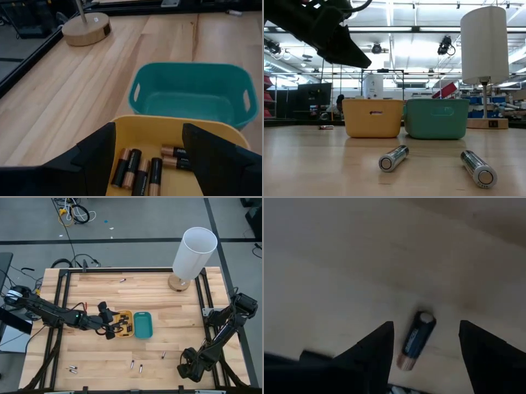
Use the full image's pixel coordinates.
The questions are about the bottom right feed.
Guess how far the black-and-copper battery located at column 418, row 340 is from the lens. Answer in cm. A rough figure will do. Reply in plain English. I'd say 12 cm.
